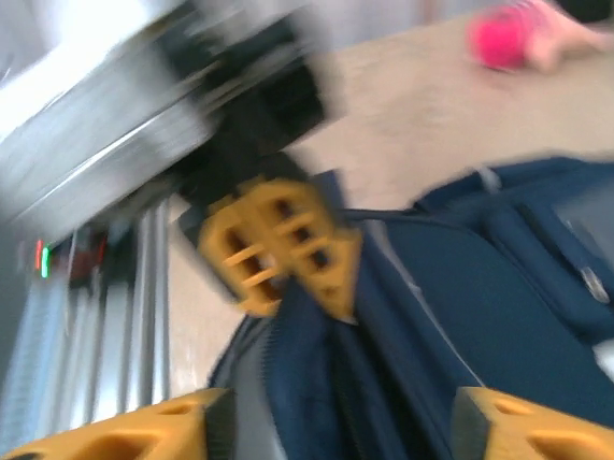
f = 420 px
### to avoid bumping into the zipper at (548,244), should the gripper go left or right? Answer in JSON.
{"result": "left"}

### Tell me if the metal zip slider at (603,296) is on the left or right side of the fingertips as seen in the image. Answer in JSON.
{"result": "right"}

